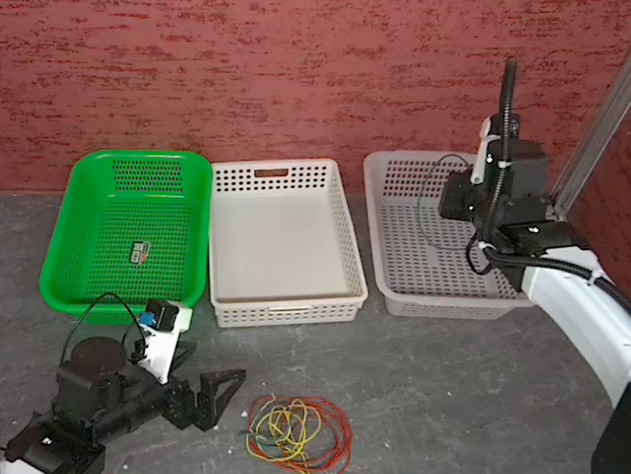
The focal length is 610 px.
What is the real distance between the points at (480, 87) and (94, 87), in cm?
68.8
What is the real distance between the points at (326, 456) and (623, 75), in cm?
81.7
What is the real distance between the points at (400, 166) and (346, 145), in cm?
11.7
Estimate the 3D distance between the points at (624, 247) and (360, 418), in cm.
58.7
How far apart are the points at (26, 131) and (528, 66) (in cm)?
92.1
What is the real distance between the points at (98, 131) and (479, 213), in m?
0.731
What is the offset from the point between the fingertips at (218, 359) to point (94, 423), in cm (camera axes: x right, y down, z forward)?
-11.9, 3.5, -17.4
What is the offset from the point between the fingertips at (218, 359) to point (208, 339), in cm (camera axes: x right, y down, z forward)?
-2.7, 0.7, 23.2
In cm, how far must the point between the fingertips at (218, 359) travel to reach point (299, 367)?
24.0
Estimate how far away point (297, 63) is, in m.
1.036
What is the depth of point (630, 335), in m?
0.524
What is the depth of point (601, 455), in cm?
52.6
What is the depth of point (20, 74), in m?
1.064
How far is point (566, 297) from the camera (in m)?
0.588
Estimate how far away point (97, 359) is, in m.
0.627
